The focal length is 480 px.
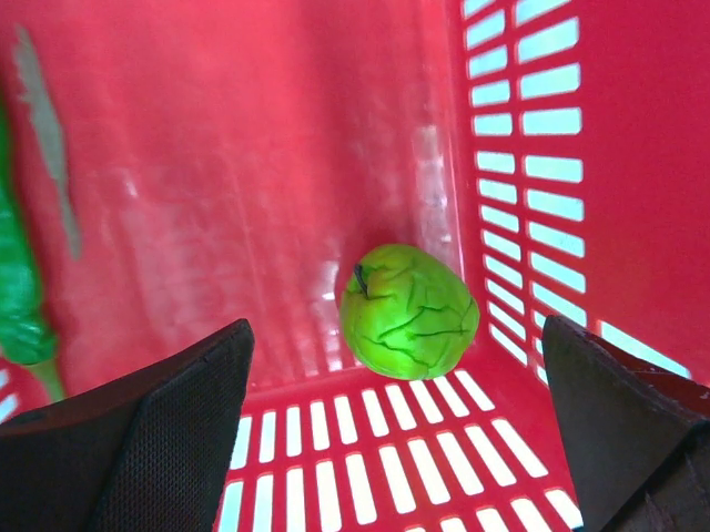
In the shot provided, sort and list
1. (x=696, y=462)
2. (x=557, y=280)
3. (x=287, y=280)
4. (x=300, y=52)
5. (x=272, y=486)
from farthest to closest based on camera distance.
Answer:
(x=287, y=280), (x=300, y=52), (x=272, y=486), (x=557, y=280), (x=696, y=462)

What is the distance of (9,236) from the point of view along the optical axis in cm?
23.8

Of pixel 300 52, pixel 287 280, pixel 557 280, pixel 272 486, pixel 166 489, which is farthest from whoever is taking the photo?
pixel 287 280

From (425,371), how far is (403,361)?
1.5 cm

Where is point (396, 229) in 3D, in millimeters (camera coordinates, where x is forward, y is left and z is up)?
(274, -24, 21)

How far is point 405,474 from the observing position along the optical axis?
0.706 feet

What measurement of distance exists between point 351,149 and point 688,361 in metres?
0.187

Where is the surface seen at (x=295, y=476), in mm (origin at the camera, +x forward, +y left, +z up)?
(227, 27, -99)

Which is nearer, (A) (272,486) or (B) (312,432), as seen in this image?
(A) (272,486)

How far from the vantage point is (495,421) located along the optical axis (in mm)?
237

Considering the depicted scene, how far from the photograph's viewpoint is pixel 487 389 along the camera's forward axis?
261mm

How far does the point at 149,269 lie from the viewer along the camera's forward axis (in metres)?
0.265

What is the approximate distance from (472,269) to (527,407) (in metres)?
0.084

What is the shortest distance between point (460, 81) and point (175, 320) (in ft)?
0.662

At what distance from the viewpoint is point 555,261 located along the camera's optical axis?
0.649ft

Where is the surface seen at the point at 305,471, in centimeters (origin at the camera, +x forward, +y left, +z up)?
(22.8, 2.3, -9.7)

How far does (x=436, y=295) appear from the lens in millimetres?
223

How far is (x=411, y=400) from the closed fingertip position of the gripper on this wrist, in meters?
0.127

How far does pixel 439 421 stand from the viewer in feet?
0.797

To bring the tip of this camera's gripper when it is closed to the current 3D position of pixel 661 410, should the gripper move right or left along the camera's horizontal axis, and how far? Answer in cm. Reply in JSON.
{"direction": "right", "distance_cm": 3.8}

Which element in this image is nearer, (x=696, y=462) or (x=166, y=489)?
(x=696, y=462)

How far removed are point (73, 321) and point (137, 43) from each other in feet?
0.478

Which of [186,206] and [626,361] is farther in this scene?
[186,206]

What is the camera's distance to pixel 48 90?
239 mm

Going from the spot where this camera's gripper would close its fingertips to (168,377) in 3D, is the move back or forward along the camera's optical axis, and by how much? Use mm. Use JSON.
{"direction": "back", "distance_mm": 48}

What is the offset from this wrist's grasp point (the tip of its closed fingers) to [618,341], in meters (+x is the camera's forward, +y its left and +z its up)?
(0.018, -0.082, -0.009)

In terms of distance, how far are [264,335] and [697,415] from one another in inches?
9.29
